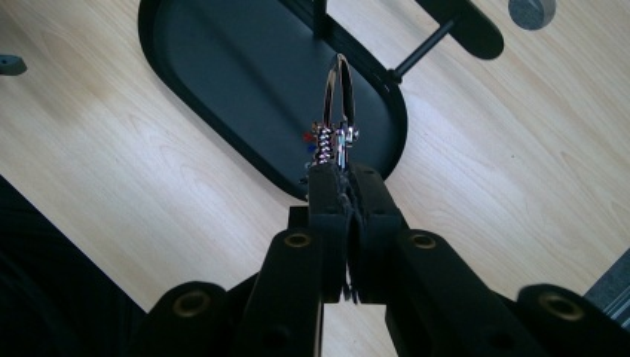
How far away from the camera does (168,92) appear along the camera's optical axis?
34.0 cm

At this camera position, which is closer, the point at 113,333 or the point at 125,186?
the point at 125,186

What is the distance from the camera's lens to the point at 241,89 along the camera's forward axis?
0.338 m

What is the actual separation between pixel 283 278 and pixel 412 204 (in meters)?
0.297

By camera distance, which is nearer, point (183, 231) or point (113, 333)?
point (183, 231)

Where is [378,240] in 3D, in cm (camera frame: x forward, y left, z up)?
(8.0, -1.6, -1.5)

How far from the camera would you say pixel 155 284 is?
34.2cm

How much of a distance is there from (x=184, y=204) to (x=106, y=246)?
3.79 inches

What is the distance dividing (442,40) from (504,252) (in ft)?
0.758

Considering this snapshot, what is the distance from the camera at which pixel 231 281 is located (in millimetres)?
341

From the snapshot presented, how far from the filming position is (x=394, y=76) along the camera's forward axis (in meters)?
0.144

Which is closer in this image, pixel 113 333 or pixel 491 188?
pixel 491 188

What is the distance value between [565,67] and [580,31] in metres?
0.040

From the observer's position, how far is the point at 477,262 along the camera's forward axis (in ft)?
1.108

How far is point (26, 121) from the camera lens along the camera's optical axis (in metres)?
0.341

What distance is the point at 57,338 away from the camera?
1.166ft

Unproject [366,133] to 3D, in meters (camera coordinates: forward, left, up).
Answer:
(0.336, -0.054, 0.047)
